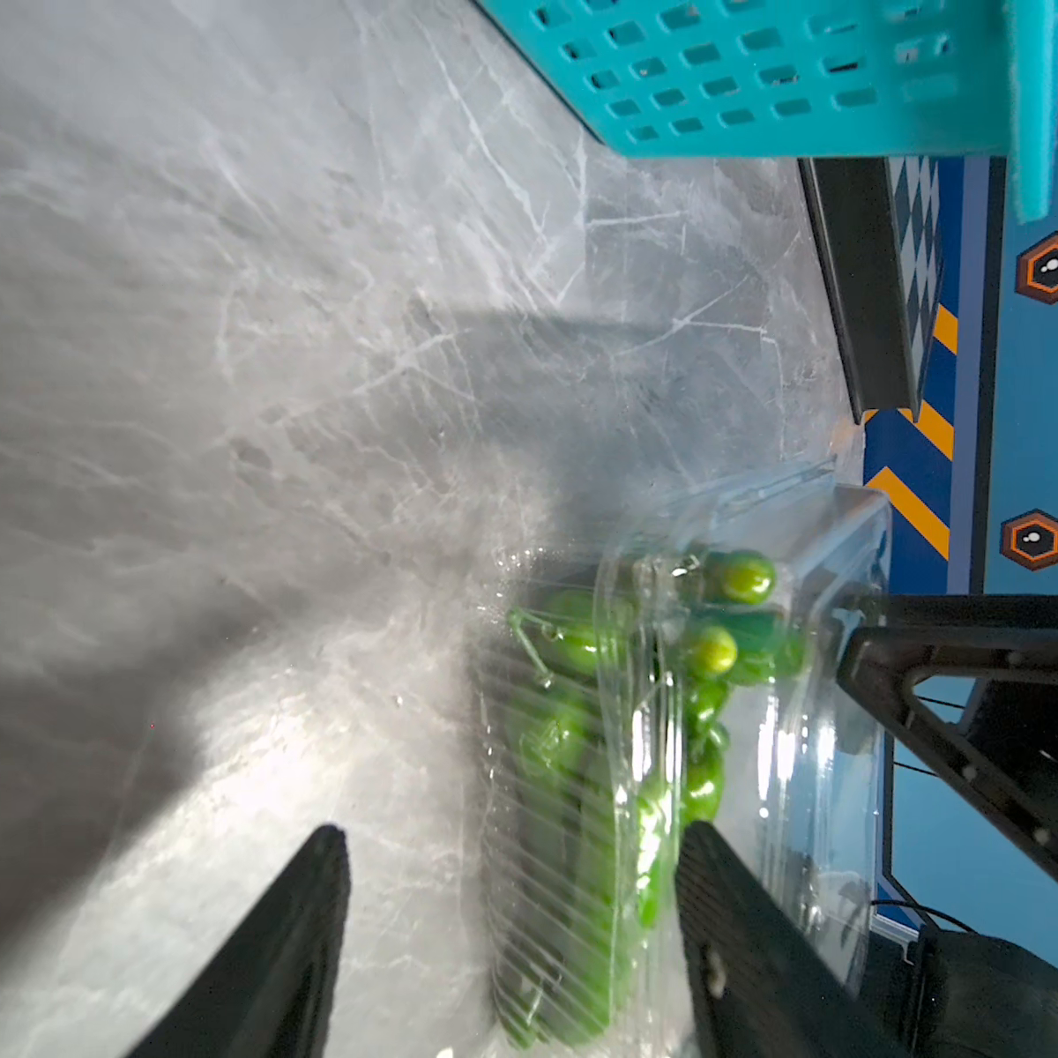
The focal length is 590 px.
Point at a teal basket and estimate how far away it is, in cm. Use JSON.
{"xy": [716, 78], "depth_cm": 13.5}
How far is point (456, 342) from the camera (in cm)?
14.2
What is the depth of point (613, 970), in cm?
14.0
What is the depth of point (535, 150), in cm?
15.9
